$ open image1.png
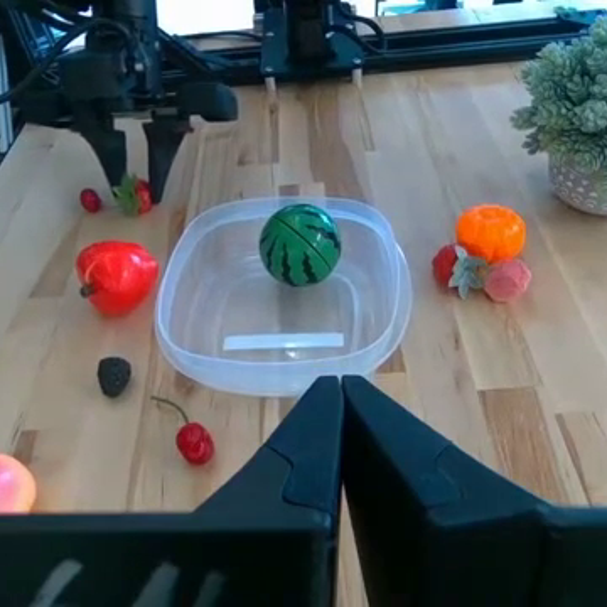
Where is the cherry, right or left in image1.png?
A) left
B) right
A

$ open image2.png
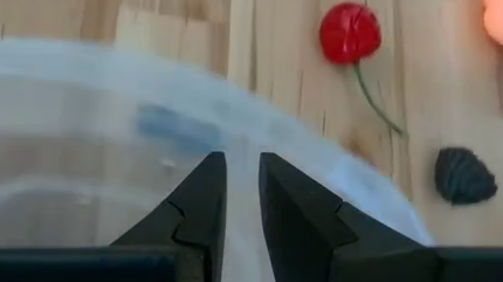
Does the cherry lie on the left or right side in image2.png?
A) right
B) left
A

